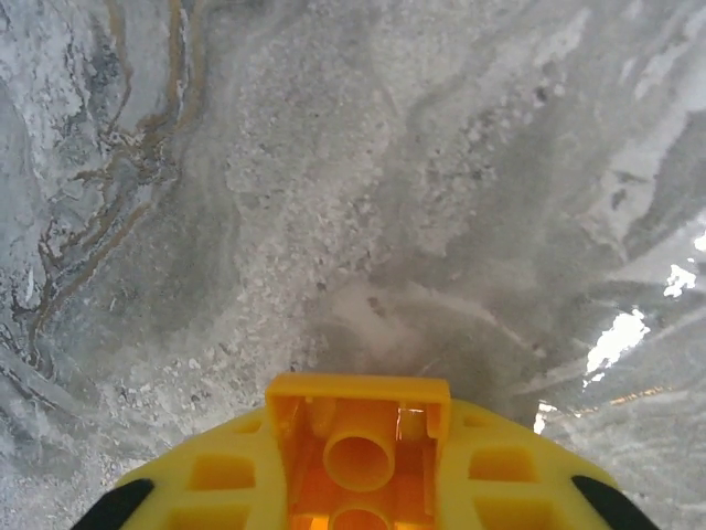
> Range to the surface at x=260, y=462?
0.073 metres.
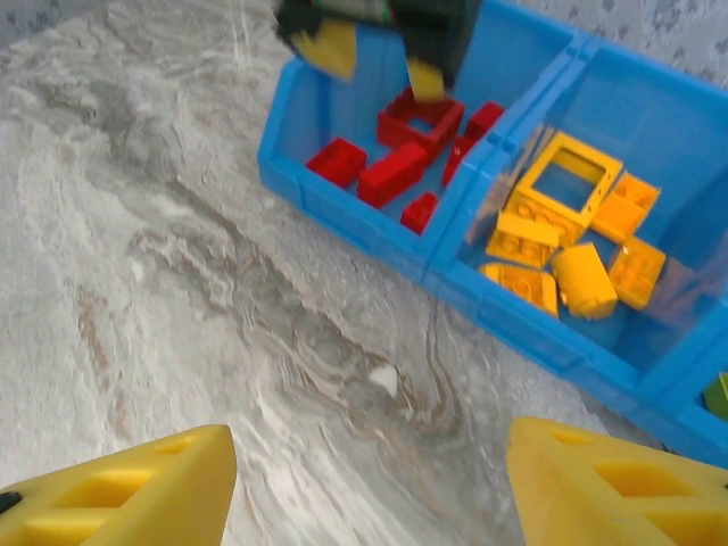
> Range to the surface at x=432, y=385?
0.303 metres.
